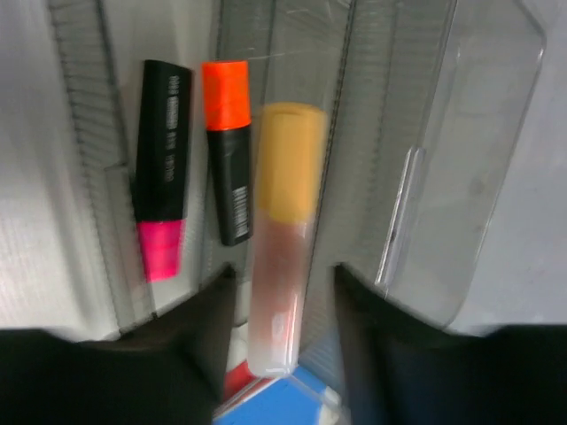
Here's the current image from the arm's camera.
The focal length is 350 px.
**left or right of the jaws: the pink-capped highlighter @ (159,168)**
Relative to the end effector, the pink-capped highlighter @ (159,168) falls on the left.

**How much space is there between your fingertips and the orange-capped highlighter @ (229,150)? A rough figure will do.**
Right now, the orange-capped highlighter @ (229,150) is 7 centimetres from the gripper tips.

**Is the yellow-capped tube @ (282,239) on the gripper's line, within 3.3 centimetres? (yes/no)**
yes

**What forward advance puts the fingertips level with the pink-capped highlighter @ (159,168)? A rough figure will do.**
The forward offset of the pink-capped highlighter @ (159,168) from the gripper's fingertips along the tool axis is 4 centimetres.

